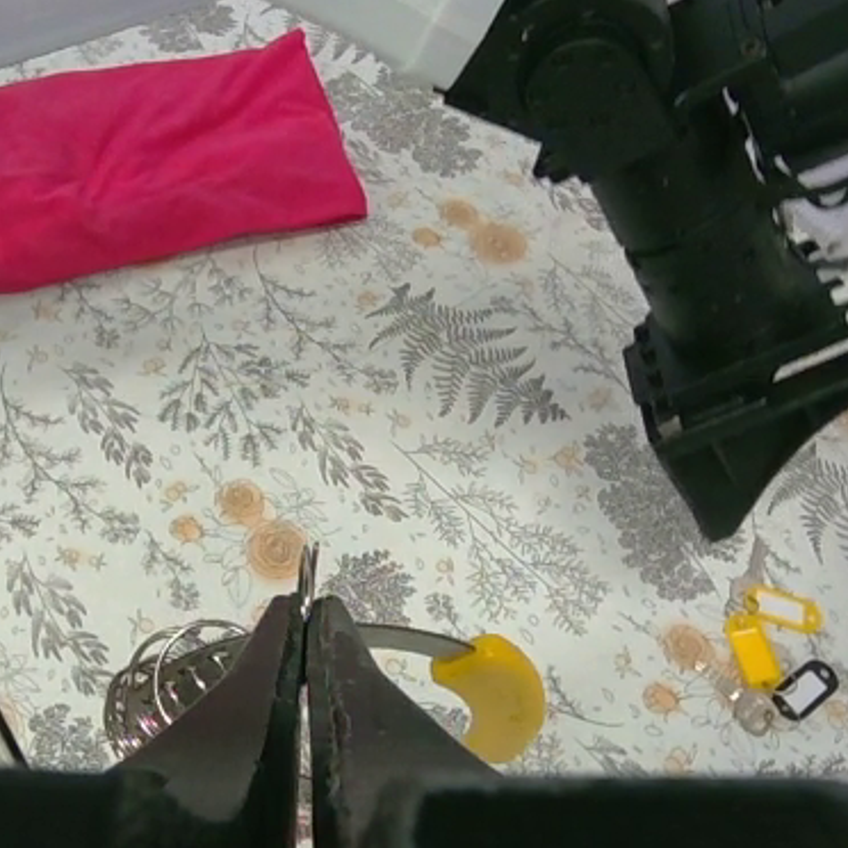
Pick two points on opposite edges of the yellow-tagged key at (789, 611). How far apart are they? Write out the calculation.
Real size ≈ 4.9 cm
Edges: (745, 596), (821, 622)
Apparent size = sqrt((821 - 745)^2 + (622 - 596)^2) = 80 px
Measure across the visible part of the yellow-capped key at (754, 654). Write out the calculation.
Real size ≈ 4.7 cm
Edges: (738, 613), (768, 690)
Apparent size = sqrt((768 - 738)^2 + (690 - 613)^2) = 83 px
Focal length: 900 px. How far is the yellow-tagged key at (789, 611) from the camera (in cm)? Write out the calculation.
Depth = focal length * real size / apparent size = 900 * 4.9 / 80 = 55.1 cm
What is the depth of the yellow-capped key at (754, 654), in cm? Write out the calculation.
Depth = focal length * real size / apparent size = 900 * 4.7 / 83 = 51.0 cm
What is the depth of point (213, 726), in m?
0.089
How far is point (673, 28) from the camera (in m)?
0.302
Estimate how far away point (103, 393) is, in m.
0.587
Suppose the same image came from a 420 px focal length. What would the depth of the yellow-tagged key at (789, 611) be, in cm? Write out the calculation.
Depth = focal length * real size / apparent size = 420 * 4.9 / 80 = 25.7 cm
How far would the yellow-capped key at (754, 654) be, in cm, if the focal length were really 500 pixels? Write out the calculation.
Depth = focal length * real size / apparent size = 500 * 4.7 / 83 = 28.3 cm
